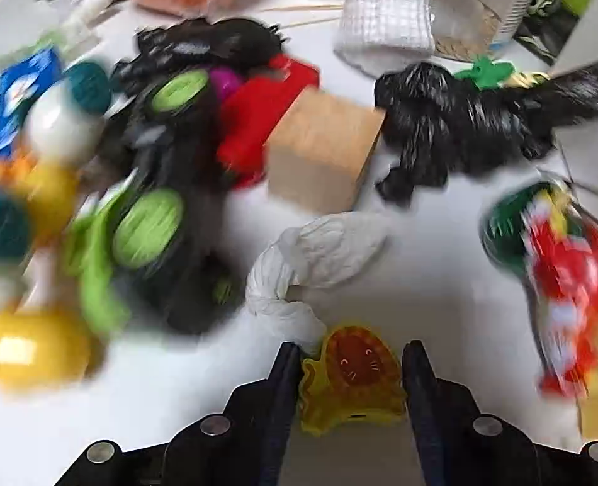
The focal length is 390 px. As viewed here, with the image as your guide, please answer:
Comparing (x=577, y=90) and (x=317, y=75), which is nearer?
(x=577, y=90)

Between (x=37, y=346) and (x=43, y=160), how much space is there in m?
0.066

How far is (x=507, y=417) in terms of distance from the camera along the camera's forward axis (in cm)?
12.8

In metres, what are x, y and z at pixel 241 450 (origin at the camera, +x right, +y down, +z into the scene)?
(-0.013, 0.042, 0.071)

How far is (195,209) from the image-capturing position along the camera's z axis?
0.119 metres

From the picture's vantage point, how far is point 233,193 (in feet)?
0.559

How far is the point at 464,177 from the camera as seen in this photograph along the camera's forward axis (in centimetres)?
18.3

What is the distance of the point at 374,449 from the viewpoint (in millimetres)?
123

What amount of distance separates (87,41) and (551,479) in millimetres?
328

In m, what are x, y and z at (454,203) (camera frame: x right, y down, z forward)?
(0.074, -0.020, 0.175)

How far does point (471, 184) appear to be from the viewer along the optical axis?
0.181 meters

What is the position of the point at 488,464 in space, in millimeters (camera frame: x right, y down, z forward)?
(35, 43, 59)

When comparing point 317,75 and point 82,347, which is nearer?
point 82,347

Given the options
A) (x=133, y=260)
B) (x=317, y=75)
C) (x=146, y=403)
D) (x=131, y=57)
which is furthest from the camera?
(x=131, y=57)

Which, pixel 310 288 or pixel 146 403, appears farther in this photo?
pixel 310 288

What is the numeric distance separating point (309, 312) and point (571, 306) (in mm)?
99

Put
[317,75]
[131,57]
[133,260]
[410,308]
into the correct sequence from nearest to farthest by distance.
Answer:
[133,260] → [410,308] → [317,75] → [131,57]

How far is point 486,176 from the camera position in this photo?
184 mm

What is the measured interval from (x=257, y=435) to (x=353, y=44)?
0.189 meters

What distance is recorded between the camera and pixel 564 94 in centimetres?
13.3

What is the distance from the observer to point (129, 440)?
119 mm

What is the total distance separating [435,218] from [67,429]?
0.183 m

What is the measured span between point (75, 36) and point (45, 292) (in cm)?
21.3
